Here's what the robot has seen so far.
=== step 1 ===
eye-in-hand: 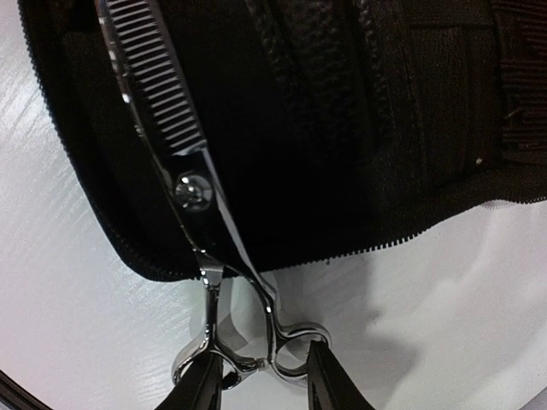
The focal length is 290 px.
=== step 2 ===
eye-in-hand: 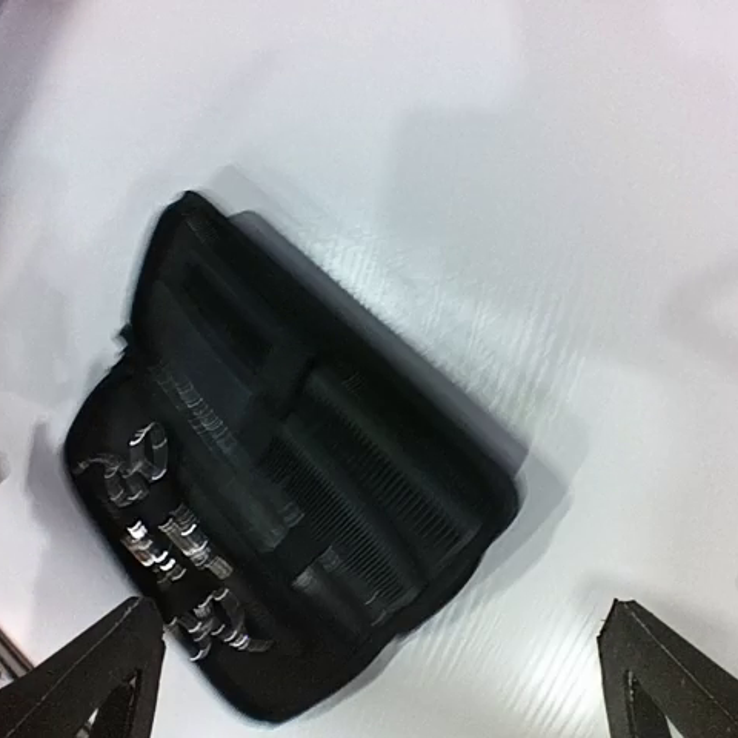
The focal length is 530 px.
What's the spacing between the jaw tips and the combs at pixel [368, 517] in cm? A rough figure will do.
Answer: 11 centimeters.
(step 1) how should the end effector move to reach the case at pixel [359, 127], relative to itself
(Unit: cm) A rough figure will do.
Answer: Right: 2 centimeters, up: 8 centimeters, forward: 1 centimeter.
